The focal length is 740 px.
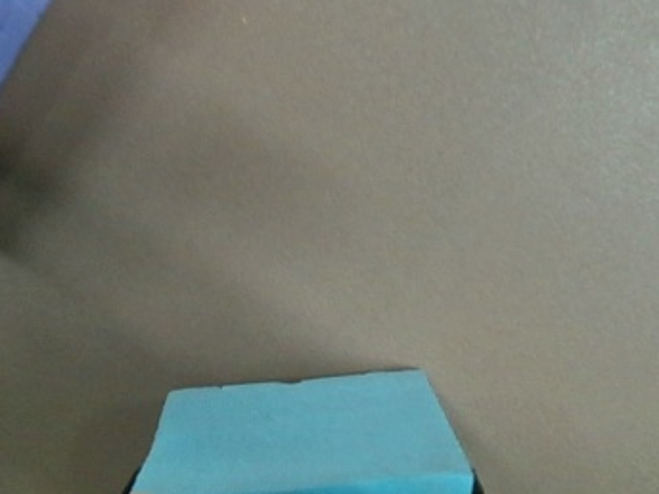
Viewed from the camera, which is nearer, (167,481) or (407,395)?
(167,481)

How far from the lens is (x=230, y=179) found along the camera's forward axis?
6.87 inches

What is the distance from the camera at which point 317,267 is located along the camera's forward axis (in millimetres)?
176

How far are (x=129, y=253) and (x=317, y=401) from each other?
0.058 m

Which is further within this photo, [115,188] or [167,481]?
[115,188]

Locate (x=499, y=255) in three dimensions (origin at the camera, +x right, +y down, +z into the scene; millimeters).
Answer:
(40, 2, 172)

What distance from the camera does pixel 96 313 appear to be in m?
0.182

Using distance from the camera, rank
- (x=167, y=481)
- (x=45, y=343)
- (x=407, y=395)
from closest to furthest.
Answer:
(x=167, y=481) < (x=407, y=395) < (x=45, y=343)

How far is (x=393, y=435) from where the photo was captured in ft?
0.468

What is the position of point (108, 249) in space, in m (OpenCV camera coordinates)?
(-0.053, 0.001, 0.180)

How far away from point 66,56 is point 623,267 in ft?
0.455

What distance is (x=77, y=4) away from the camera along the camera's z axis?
17.1cm

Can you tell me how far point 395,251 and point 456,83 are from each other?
0.135ft

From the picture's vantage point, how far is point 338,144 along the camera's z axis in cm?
17.1

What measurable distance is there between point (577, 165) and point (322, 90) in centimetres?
6.1

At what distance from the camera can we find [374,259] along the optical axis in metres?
0.174

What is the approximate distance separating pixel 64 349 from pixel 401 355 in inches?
3.25

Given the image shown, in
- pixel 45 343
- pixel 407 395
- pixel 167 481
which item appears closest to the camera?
pixel 167 481

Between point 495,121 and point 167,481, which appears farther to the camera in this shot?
point 495,121

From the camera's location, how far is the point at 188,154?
0.175 m

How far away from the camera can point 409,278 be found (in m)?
0.174

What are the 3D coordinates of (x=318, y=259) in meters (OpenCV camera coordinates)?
(-0.002, 0.003, 0.176)

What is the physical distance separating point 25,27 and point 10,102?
1.8 cm
